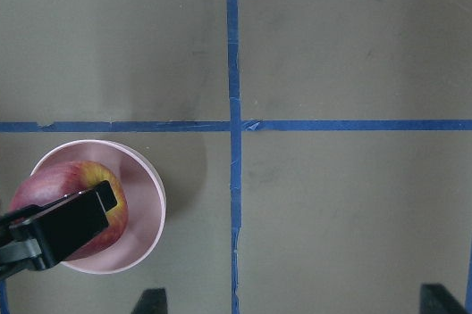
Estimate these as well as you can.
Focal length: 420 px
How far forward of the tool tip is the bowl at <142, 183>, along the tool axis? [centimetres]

23.3 centimetres

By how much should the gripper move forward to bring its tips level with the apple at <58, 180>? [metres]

0.143 metres

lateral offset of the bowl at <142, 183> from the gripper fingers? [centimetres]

left 12.6 centimetres

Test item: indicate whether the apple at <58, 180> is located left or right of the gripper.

left

